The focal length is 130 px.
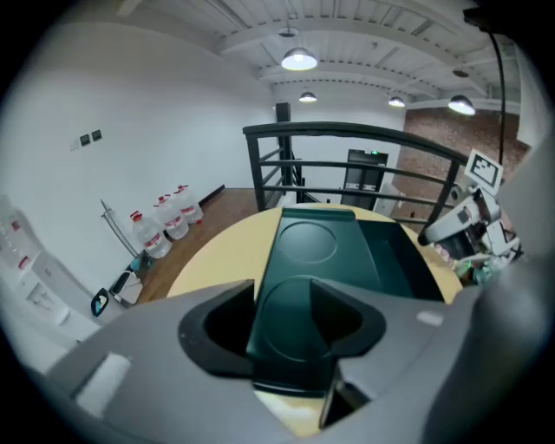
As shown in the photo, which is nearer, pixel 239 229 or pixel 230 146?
pixel 239 229

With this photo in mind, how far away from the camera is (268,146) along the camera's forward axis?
4.441 m

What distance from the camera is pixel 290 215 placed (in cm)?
23.3

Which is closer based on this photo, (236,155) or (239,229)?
(239,229)

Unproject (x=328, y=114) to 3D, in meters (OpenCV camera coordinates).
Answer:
(1.985, -4.087, 4.125)

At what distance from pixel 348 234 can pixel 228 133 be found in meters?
2.833

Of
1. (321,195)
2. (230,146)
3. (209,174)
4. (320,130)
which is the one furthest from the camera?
(321,195)

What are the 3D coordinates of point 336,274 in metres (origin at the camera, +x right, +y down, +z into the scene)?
(0.066, 0.063, 0.134)

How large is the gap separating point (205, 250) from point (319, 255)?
0.836ft

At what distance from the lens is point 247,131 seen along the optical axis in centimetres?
66.6

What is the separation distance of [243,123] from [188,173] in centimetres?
198.5

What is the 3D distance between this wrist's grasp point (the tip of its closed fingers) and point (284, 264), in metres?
0.045

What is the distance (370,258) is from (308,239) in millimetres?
88

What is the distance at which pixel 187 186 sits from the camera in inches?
56.78

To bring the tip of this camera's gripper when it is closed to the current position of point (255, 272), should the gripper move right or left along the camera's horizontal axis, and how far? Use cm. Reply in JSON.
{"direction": "left", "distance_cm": 4.9}

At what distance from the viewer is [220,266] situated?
0.796 ft

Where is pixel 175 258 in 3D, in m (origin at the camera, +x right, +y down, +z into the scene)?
(-1.034, 0.407, 1.097)

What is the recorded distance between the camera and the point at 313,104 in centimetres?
401.7

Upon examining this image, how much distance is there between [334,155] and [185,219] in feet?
18.994

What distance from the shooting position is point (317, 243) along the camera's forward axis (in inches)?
6.99

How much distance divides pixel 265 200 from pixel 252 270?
86.1 cm

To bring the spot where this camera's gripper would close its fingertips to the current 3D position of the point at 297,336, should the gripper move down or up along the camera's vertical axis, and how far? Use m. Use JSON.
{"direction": "down", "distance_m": 0.052}

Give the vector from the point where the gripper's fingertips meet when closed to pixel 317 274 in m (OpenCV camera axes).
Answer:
(0.038, 0.010, 0.028)

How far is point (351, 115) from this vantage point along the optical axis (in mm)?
3903

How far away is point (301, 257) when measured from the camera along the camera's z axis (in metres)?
0.161

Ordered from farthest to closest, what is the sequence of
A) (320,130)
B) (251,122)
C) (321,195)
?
(321,195)
(251,122)
(320,130)

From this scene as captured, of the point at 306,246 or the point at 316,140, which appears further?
the point at 316,140
